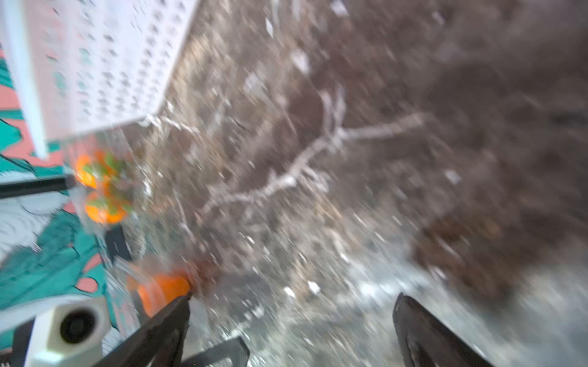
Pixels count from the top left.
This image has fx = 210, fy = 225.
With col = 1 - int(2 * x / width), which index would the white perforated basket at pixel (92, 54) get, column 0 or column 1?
column 1

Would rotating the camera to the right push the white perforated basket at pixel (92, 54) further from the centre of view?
yes

